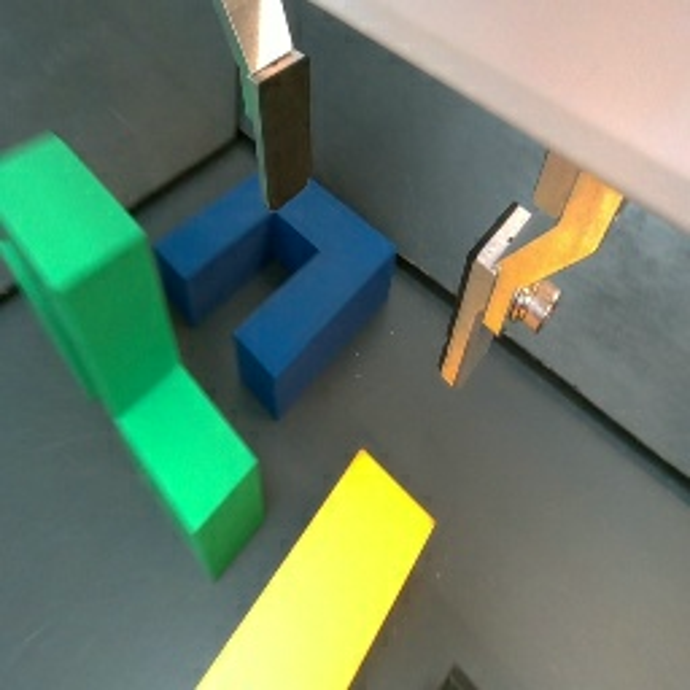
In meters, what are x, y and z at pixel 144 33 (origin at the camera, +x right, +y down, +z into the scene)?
(-0.132, -0.161, 0.286)

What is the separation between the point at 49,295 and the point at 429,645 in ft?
0.583

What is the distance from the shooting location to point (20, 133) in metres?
0.246

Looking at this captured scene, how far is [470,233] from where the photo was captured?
0.263 metres

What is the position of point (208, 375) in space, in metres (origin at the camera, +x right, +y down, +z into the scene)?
(-0.071, 0.012, 0.234)

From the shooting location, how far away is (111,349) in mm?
149

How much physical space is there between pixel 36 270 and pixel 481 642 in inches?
7.91

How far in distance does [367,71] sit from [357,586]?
9.85 inches

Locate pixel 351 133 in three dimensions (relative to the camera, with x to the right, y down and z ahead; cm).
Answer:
(1.0, -11.3, 29.6)

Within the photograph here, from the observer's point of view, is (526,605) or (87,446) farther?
(87,446)

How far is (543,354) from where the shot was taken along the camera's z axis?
245 millimetres

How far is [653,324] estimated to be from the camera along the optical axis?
22.3cm

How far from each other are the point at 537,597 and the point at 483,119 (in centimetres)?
20.2

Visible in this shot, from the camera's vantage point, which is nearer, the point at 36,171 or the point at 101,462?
the point at 36,171

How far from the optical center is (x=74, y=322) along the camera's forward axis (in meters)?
0.134

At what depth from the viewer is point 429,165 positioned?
27.3 cm

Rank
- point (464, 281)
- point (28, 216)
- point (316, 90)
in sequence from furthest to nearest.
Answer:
point (316, 90)
point (28, 216)
point (464, 281)

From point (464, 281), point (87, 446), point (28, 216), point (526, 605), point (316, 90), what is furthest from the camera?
point (316, 90)

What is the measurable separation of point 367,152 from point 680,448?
0.224 metres

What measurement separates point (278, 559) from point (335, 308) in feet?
0.319

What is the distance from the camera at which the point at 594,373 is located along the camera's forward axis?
0.234 metres

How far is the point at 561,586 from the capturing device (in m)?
0.193

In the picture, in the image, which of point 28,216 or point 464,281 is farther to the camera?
point 28,216
